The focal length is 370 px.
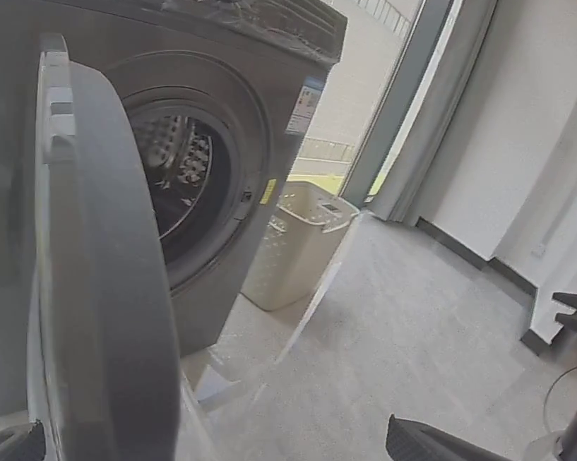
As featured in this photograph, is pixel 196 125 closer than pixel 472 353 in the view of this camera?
Yes

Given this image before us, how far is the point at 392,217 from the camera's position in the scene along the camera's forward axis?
2.57 metres

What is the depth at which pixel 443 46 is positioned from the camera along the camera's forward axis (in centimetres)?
223.8

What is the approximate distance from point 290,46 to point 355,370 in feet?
3.05

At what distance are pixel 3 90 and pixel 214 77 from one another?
0.897ft

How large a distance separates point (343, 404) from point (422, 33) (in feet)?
6.93

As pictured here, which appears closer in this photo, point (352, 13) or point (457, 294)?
point (352, 13)

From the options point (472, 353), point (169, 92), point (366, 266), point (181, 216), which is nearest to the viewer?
point (169, 92)

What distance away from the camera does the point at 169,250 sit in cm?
65.5

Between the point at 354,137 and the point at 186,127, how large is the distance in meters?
1.81

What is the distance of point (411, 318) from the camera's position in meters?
1.54

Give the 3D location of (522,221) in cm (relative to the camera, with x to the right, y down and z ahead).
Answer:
(169.0, -7.3, 250.2)

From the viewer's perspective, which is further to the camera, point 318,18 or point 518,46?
point 518,46

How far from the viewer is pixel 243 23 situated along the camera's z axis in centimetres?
45.1

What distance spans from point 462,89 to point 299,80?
2240mm

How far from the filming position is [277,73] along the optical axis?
1.826 ft

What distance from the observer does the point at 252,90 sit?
1.771 feet

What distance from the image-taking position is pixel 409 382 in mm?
1155

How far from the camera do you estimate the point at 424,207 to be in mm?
2698

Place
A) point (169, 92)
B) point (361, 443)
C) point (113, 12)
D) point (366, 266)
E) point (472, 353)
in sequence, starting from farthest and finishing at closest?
1. point (366, 266)
2. point (472, 353)
3. point (361, 443)
4. point (169, 92)
5. point (113, 12)

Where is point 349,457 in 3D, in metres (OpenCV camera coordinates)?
(0.168, 0.541, 0.806)

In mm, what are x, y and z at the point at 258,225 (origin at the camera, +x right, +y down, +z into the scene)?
(-62, -11, 758)

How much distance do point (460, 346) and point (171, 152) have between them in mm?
1451
